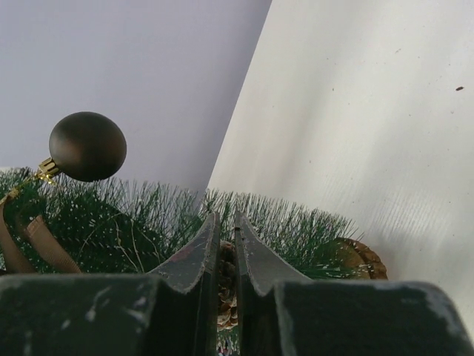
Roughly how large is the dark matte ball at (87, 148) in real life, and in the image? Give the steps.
Actual size ≈ 4.4 cm
Edge pixels: (87, 112), (87, 181)
Apparent size = 181 - 112 = 69 px
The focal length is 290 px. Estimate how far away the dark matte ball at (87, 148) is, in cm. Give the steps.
Distance = focal length × actual size / apparent size = 290 × 4.4 / 69 = 18.5 cm
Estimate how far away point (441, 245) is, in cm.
26.7
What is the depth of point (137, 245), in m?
0.181
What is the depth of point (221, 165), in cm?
67.3
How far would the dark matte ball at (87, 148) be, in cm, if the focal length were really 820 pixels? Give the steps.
Distance = focal length × actual size / apparent size = 820 × 4.4 / 69 = 52.3 cm
